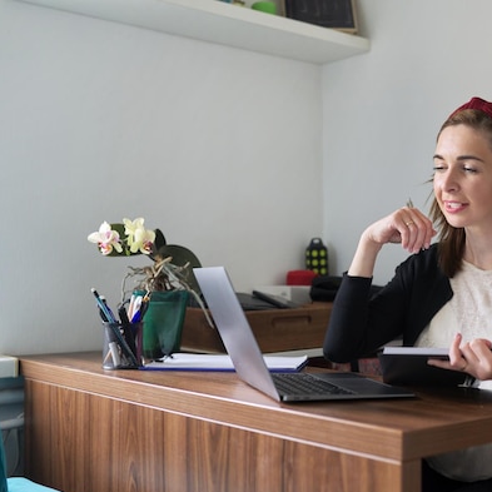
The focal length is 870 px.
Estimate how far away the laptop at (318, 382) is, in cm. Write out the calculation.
Endpoints: (196, 268), (396, 398)
Real size ≈ 39.2 cm
Size in the image = sqrt((396 - 196)^2 + (398 - 268)^2) = 239 px
Depth = focal length * real size / size in the image = 870 * 39.2 / 239 = 142.7 cm
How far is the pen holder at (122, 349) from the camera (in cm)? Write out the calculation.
Endpoints: (117, 323), (117, 369)
Real size ≈ 10.2 cm
Size in the image = 369 - 323 = 46 px
Depth = focal length * real size / size in the image = 870 * 10.2 / 46 = 192.9 cm
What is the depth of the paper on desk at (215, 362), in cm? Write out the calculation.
Endpoints: (145, 363), (305, 365)
Real size ≈ 34.4 cm
Size in the image = sqrt((305 - 145)^2 + (365 - 363)^2) = 160 px
Depth = focal length * real size / size in the image = 870 * 34.4 / 160 = 187.1 cm
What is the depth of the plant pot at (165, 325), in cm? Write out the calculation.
Endpoints: (168, 290), (155, 360)
Real size ≈ 16.5 cm
Size in the image = sqrt((168 - 155)^2 + (360 - 290)^2) = 71 px
Depth = focal length * real size / size in the image = 870 * 16.5 / 71 = 202.2 cm
